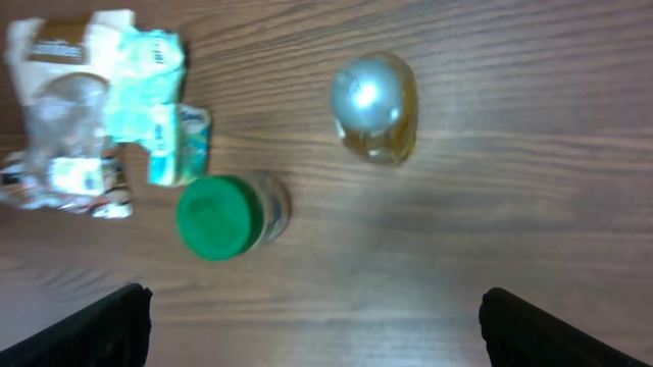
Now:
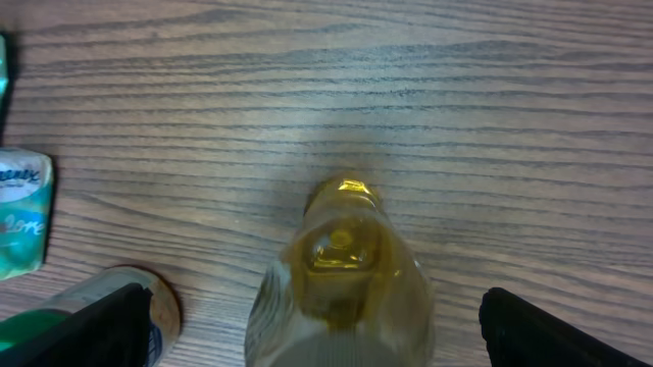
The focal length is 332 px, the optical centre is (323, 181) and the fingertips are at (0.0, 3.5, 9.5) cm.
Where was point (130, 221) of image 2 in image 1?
[253, 145]
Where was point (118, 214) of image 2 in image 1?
[246, 141]
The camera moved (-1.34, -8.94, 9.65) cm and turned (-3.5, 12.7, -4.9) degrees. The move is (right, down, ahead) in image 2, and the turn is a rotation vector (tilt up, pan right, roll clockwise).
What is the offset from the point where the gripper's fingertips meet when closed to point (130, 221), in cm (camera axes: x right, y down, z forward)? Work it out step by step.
Match in image 1: (253, 145)
Lens distortion: small
Corrected for the turn = (253, 145) rotated by (3.5, -12.7, 4.9) degrees = (175, 111)
Disparity in y = 111 - 221 = -110 px
Pixels from centre = 111 - 181 = -70 px
Depth = (focal length × move down - pixels from centre × move ahead) / disparity = (332 × (-8.94) - (-70) × 9.65) / (-110) = (-2968.08 - (-675.5)) / (-110) = -2292.58 / (-110) = 20.8 cm
Right of the camera = (x - centre x) × depth / focal length = (130 - 323) × 20.8 / 332 = -12.1 cm
Down from the camera = (y - centre y) × depth / focal length = (221 - 181) × 20.8 / 332 = 2.5 cm
From the fingertips = (right, down, depth) - fingertips = (-12.1, 2.5, 20.8) - (0.0, 3.5, 9.5) = (-12.1, -1.0, 11.3) cm
Would the fingertips close on that exact spot? no
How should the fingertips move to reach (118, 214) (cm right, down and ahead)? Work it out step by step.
Match in image 1: (246, 141)
Lens distortion: small
Corrected for the turn = (246, 141) rotated by (3.5, -12.7, 4.9) degrees = (167, 106)
Disparity in y = 106 - 214 = -108 px
Pixels from centre = 106 - 181 = -75 px
Depth = (focal length × move down - pixels from centre × move ahead) / disparity = (332 × (-8.94) - (-75) × 9.65) / (-108) = (-2968.08 - (-723.75)) / (-108) = -2244.33 / (-108) = 20.8 cm
Right of the camera ≈ -13.0 cm
Down from the camera ≈ 2.1 cm
From the fingertips = (right, down, depth) - fingertips = (-13.0, 2.1, 20.8) - (0.0, 3.5, 9.5) = (-13.0, -1.4, 11.3) cm
Would the fingertips close on that exact spot? no
